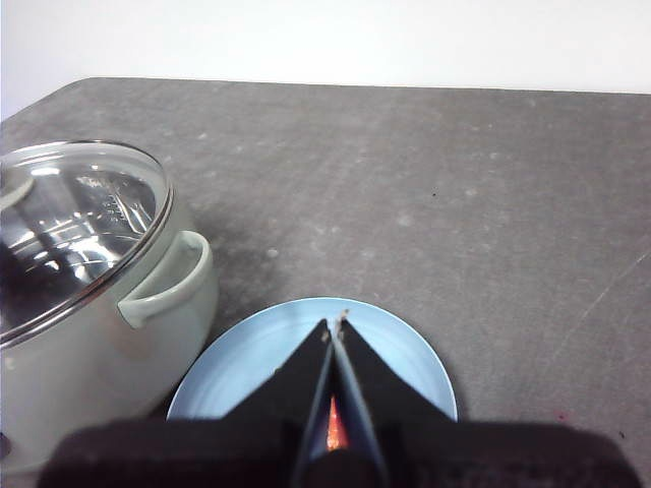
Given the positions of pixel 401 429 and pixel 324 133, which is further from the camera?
pixel 324 133

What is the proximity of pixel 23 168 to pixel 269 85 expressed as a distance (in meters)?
0.489

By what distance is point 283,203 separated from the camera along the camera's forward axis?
542 millimetres

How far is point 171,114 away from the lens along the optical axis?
0.769 meters

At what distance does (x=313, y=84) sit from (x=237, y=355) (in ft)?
1.848

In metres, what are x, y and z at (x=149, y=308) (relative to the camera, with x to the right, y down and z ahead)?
(-0.113, 0.040, 0.281)

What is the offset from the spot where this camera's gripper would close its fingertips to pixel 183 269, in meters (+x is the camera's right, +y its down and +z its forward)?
(-0.105, -0.007, 0.188)

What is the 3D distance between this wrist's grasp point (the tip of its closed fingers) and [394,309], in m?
0.279

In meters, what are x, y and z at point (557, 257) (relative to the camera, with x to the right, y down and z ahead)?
(0.208, 0.014, 0.427)

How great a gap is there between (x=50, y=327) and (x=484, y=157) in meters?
0.488

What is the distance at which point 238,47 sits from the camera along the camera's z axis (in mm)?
808

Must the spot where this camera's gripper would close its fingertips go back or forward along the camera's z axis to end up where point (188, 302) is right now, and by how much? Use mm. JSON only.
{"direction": "forward", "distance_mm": 187}

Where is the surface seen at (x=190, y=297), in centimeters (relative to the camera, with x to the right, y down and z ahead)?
(-10.1, 3.9, 32.3)

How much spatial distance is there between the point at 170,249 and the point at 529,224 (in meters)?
0.345

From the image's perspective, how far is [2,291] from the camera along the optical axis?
0.407 m

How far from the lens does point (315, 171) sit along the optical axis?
58.8 centimetres

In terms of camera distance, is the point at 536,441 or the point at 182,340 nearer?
the point at 536,441

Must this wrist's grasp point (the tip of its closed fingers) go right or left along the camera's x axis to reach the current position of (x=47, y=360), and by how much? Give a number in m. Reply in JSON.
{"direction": "left", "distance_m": 0.162}

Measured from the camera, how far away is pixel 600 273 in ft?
1.332

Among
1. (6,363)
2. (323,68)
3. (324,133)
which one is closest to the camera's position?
(6,363)

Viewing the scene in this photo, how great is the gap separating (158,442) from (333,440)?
4.54 inches

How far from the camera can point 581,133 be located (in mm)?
578

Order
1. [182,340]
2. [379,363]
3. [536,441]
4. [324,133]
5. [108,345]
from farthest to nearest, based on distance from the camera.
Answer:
[324,133]
[182,340]
[108,345]
[379,363]
[536,441]

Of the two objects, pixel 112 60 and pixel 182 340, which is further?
pixel 112 60

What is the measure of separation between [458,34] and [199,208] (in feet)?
1.477

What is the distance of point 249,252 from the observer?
48.3cm

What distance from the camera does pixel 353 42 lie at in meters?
0.735
